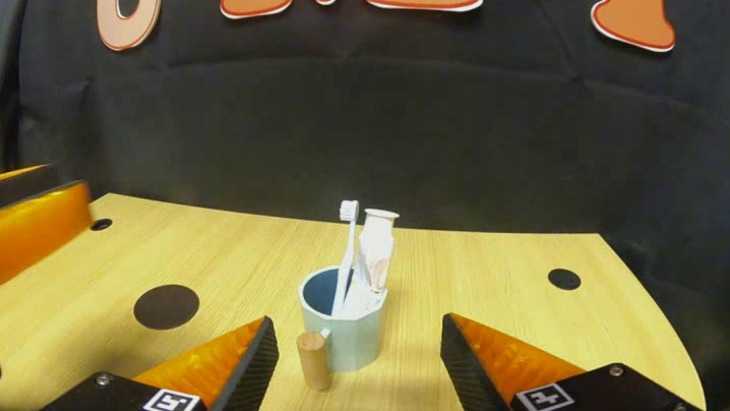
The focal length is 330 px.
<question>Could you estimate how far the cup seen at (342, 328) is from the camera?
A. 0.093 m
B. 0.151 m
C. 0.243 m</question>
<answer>C</answer>
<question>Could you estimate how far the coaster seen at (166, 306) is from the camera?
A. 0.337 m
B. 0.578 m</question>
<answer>A</answer>
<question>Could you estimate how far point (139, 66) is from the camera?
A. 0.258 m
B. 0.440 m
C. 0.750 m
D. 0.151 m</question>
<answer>B</answer>
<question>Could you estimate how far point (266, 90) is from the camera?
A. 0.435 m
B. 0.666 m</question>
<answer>A</answer>
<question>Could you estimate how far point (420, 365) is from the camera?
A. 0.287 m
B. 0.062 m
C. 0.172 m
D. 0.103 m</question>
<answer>A</answer>
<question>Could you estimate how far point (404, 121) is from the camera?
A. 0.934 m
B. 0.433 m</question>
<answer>B</answer>
